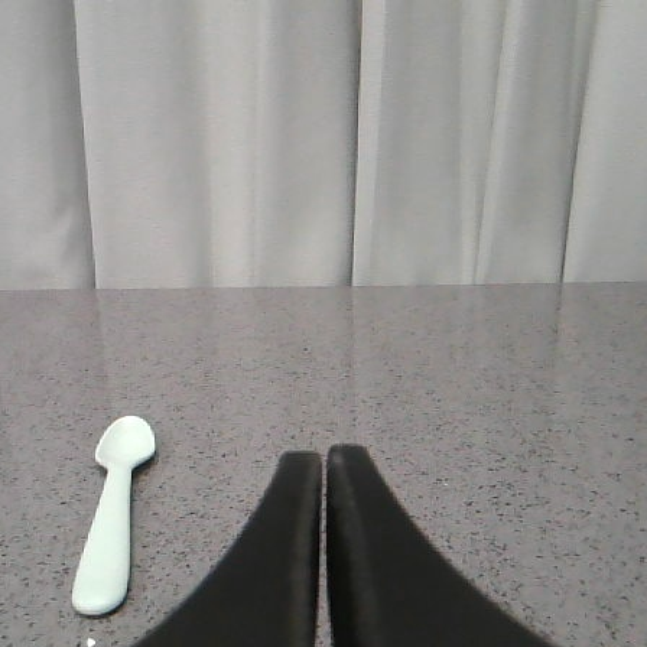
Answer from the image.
The spoon is on the left or the right of the end effector? Tell me briefly.
Confirmed: left.

How far should I advance the hand so its fingertips are level with the spoon? Tell me briefly.
Close to 10.0in.

